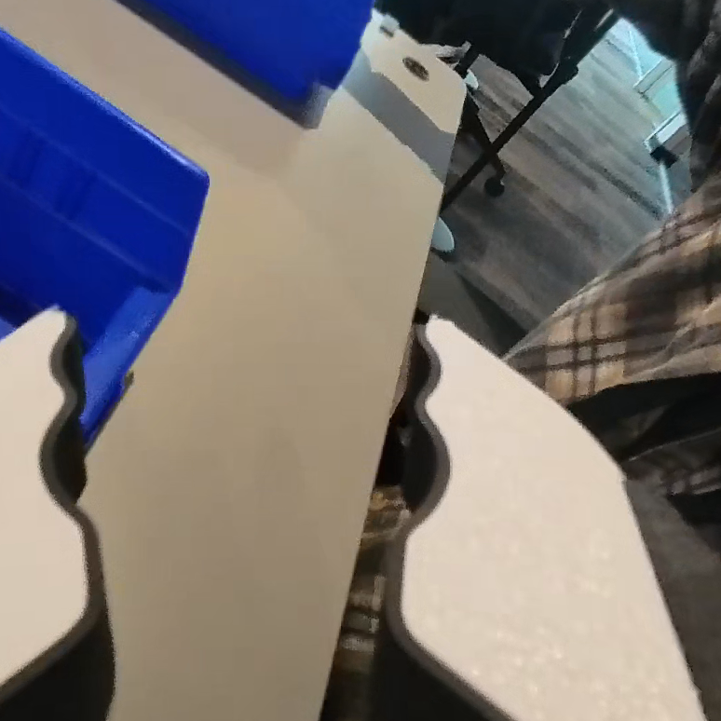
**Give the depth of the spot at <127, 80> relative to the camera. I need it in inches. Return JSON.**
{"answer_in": 19.1}

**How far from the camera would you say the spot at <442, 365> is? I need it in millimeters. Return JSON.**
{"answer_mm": 114}

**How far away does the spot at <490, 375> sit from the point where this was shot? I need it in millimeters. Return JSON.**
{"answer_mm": 113}

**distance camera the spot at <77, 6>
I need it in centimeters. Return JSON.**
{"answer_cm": 50.2}

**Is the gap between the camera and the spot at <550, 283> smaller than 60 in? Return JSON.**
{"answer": false}

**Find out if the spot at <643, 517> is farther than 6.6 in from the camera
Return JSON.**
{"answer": false}

